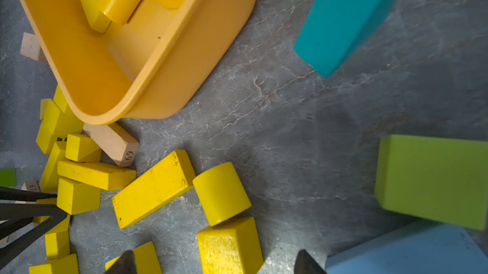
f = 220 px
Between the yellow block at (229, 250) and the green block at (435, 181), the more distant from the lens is the yellow block.
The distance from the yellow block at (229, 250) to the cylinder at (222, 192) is 3.2 cm.
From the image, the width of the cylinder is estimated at 2.9 cm.
